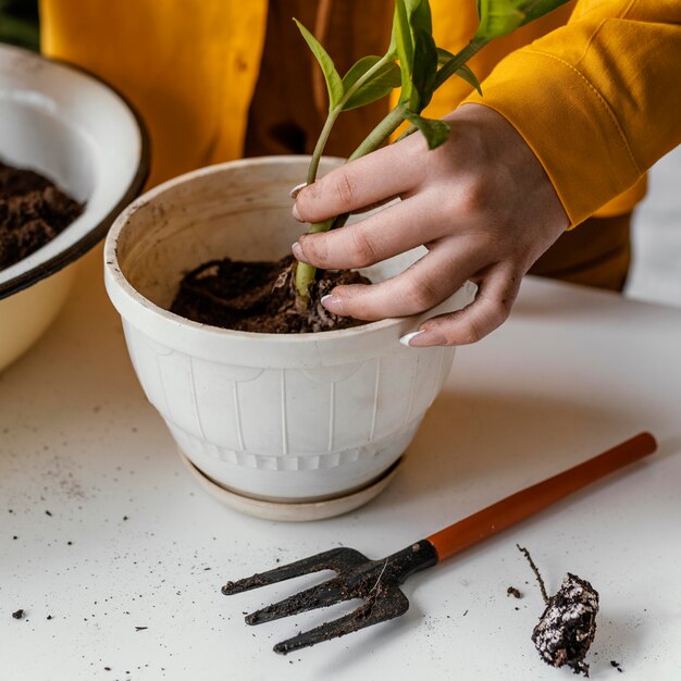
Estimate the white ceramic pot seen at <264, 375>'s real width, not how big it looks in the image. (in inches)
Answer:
Approximately 7.0 inches.
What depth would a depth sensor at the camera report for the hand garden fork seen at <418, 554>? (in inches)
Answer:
26.7 inches, roughly.
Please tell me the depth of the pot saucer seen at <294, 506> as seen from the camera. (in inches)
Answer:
About 27.8 inches.
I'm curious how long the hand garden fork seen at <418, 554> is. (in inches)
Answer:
8.6 inches or so.
